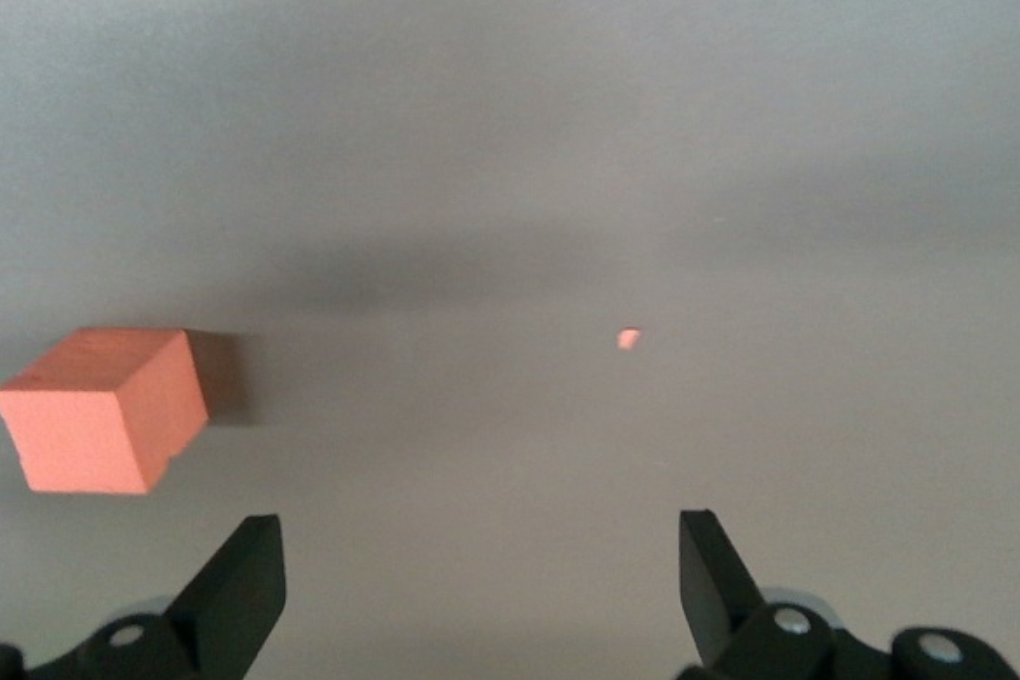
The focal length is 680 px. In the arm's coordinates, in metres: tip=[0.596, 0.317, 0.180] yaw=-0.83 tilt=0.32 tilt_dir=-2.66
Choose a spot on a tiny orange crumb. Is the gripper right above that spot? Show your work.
Tiny orange crumb: pixel (630, 338)
Where the gripper would land: (530, 242)
Gap right in the picture ≈ 0.052 m
Gap up in the picture ≈ -0.053 m
Picture right, in the arm's axes = (cos(yaw), sin(yaw)) = (cos(-0.83), sin(-0.83)) = (0.675, -0.738)
Picture up, in the arm's axes = (-sin(yaw), cos(yaw)) = (0.738, 0.675)
Move = gap right × picture right + gap up × picture up = 0.052 × (0.675, -0.738) + (-0.053) × (0.738, 0.675) = (-0.004, -0.074) m
Goal = tip + move = (0.596, 0.317) + (-0.004, -0.074) = (0.592, 0.243) m
Length of the move = √((-0.004)² + (-0.074)²) = 0.074 m
Lined up (within 0.02 m)? 0.074 ≥ 0.02, so no
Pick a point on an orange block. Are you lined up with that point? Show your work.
Orange block: pixel (101, 409)
Where the gripper would land: (530, 242)
Gap right in the picture ≈ -0.196 m
Gap up in the picture ≈ -0.060 m
Picture right, in the arm's axes = (cos(yaw), sin(yaw)) = (cos(-0.83), sin(-0.83)) = (0.675, -0.738)
Picture up, in the arm's axes = (-sin(yaw), cos(yaw)) = (0.738, 0.675)
Move = gap right × picture right + gap up × picture up = -0.196 × (0.675, -0.738) + (-0.060) × (0.738, 0.675) = (-0.177, 0.104) m
Goal = tip + move = (0.596, 0.317) + (-0.177, 0.104) = (0.419, 0.421) m
Length of the move = √((-0.177)² + 0.104²) = 0.205 m
Lined up (within 0.02 m)? 0.205 ≥ 0.02, so no
